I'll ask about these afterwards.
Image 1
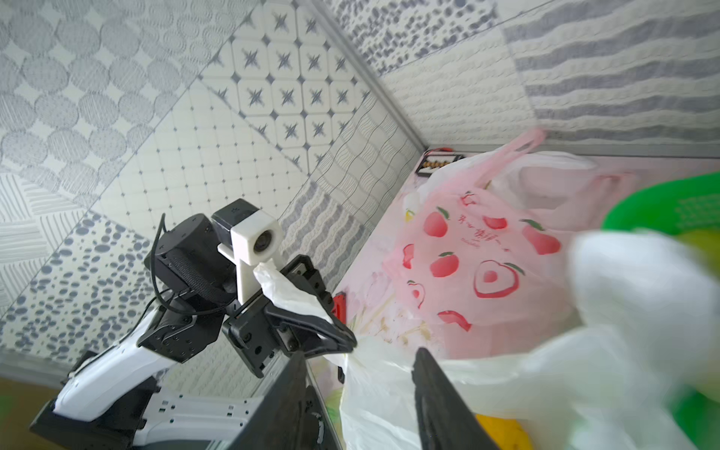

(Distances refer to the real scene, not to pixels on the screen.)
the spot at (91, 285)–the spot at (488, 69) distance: 95.6 cm
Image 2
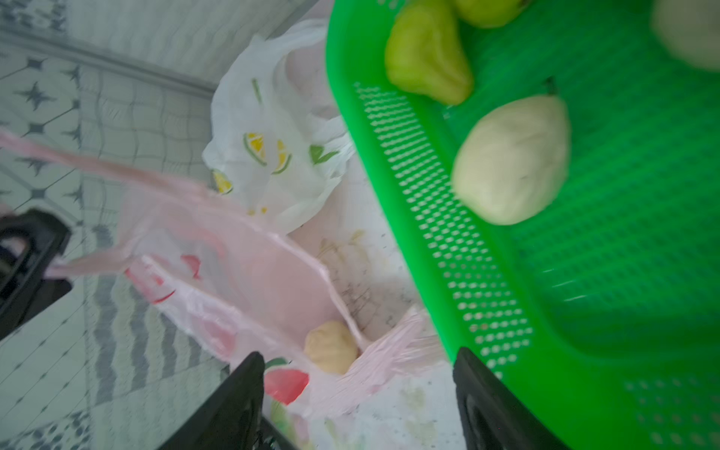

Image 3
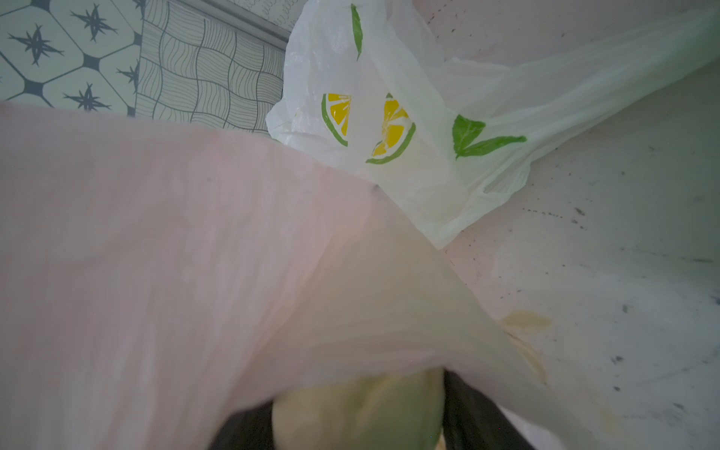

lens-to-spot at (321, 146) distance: 33.2 cm
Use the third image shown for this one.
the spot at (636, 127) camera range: 12.9 cm
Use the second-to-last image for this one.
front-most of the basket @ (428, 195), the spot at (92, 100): the basket @ (428, 195)
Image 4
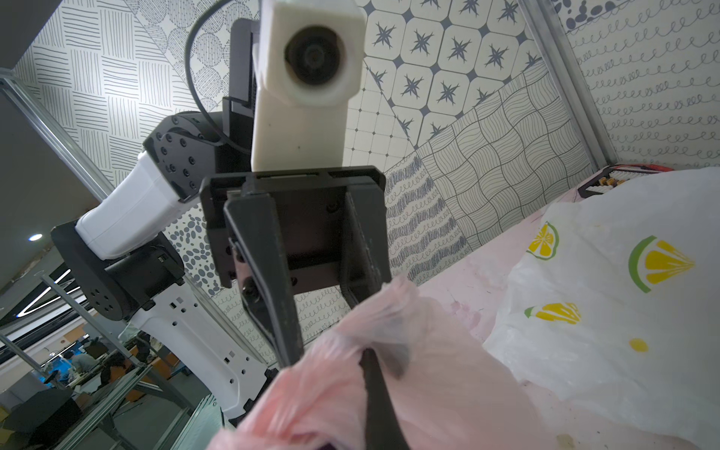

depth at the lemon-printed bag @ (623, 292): 30.8 cm
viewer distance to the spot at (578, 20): 45.7 cm
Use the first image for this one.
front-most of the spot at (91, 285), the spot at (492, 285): the spot at (492, 285)
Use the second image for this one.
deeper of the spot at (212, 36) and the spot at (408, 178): the spot at (212, 36)
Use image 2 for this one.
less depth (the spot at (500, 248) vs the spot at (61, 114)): the spot at (500, 248)
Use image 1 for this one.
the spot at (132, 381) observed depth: 31.0 cm
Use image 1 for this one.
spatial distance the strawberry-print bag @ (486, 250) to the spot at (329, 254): 51.4 cm
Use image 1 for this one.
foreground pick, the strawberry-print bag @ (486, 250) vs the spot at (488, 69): the strawberry-print bag @ (486, 250)
